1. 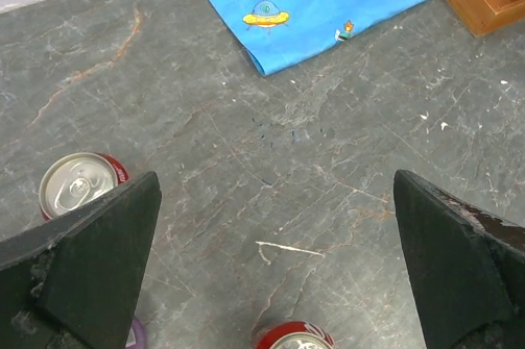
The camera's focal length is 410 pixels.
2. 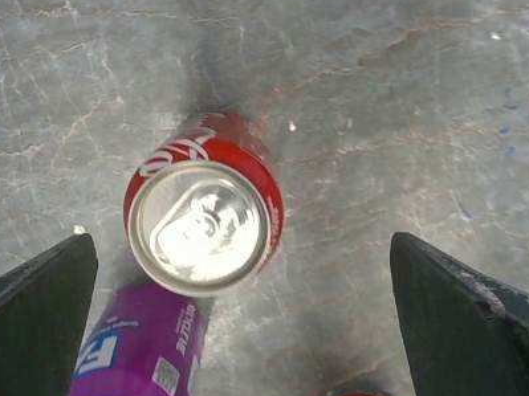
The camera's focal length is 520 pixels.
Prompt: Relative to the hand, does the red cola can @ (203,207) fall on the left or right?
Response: left

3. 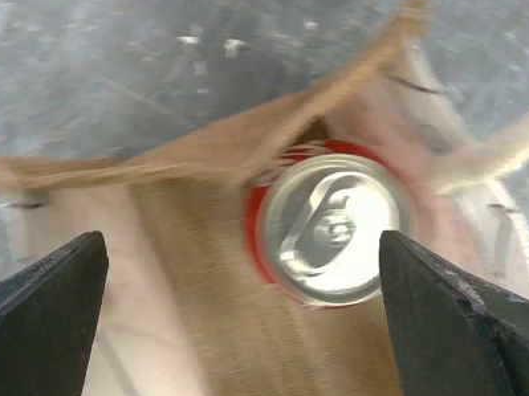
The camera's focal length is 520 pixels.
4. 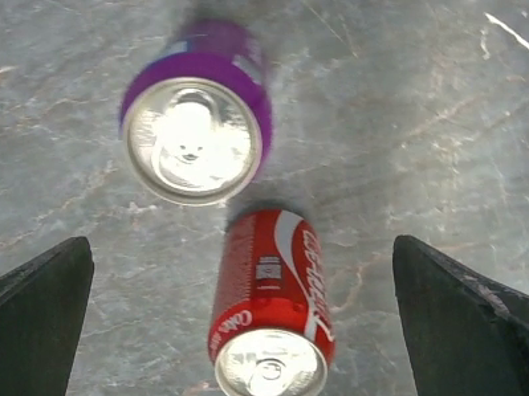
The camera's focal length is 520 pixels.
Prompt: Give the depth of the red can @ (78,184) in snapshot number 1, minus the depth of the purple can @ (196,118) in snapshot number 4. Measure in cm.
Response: 9.7 centimetres

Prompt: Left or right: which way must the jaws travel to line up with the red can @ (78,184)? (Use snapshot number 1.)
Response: left

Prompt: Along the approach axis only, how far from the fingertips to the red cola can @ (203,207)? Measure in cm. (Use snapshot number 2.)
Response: 3.4 centimetres

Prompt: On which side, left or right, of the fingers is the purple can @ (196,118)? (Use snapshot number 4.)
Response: left

